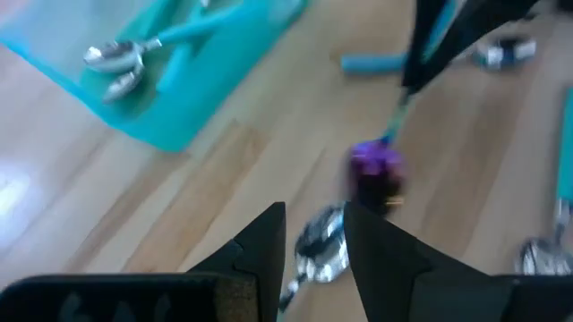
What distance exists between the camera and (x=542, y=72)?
0.243 m

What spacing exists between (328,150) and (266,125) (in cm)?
6.0

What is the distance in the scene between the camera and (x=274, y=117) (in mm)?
261

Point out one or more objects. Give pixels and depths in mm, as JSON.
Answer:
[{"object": "silver spoon", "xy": [321, 246], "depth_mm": 214}]

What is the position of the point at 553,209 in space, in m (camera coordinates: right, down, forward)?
(0.189, 0.033, 0.205)

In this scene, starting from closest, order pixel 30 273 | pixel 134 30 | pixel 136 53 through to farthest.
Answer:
1. pixel 30 273
2. pixel 136 53
3. pixel 134 30

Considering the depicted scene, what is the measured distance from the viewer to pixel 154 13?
31.1 cm

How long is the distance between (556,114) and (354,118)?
0.158 metres

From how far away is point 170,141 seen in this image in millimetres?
248

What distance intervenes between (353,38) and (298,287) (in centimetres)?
23.0

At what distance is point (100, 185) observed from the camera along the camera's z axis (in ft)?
0.855

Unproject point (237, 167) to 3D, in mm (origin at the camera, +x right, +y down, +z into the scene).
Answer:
(-44, 3, 249)

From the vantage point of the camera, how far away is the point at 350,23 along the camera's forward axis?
287 mm

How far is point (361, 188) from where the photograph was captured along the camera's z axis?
0.210m

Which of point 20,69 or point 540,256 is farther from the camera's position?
point 20,69

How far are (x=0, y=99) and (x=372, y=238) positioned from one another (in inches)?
16.57

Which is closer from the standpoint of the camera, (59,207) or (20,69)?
(59,207)

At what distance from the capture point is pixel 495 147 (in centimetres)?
22.6
